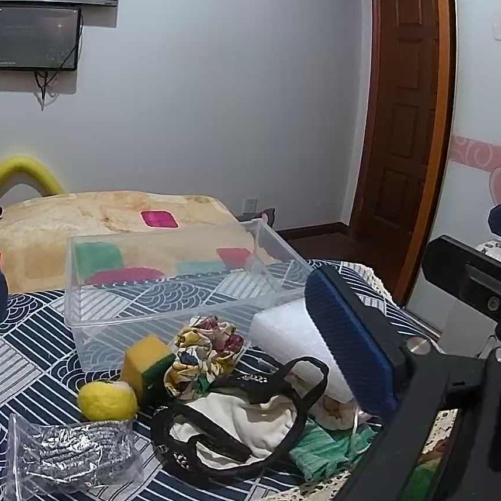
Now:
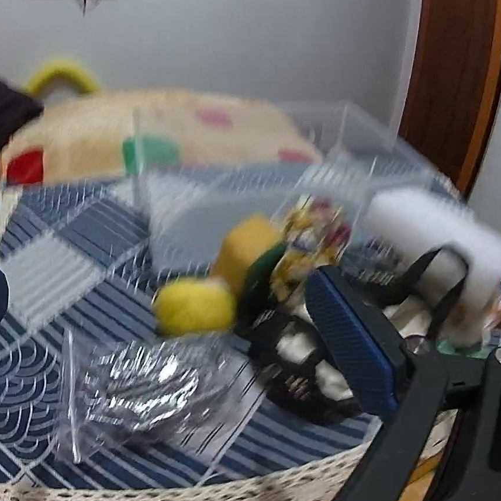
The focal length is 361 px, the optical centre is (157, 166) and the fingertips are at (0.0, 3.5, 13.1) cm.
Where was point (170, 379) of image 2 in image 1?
[83, 450]
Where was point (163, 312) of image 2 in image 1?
[81, 404]
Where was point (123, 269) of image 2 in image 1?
[57, 370]
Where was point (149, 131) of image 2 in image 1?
[95, 237]
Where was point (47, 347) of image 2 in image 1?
out of view
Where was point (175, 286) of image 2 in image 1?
[90, 386]
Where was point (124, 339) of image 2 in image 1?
[54, 423]
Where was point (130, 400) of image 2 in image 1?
[55, 463]
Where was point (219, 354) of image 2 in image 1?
[121, 435]
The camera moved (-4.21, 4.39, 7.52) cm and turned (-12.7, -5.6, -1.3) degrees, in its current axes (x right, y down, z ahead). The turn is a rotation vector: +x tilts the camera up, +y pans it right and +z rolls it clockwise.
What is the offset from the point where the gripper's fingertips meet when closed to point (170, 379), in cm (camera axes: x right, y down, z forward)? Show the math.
Same point in image 1: (83, 450)
Lens distortion: too large to triangulate
Estimated depth ≈ 16.1 cm
Right of the camera ≈ 0.7 cm
Down from the camera ≈ 10.9 cm
From the fingertips = (right, down, depth) − fingertips = (0.7, 10.9, 16.1) − (0.0, 3.5, 13.1) = (0.7, 7.4, 3.0) cm
If I closed now, would that point be between the fingertips? no
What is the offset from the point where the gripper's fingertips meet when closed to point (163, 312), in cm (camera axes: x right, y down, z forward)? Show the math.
Same point in image 1: (81, 404)
Lens distortion: too large to triangulate
Estimated depth ≈ 20.1 cm
Right of the camera ≈ 0.3 cm
Down from the camera ≈ 8.6 cm
From the fingertips = (right, down, depth) − fingertips = (0.3, 8.6, 20.1) − (0.0, 3.5, 13.1) = (0.3, 5.1, 7.0) cm
If I closed now, would that point be between the fingertips? no
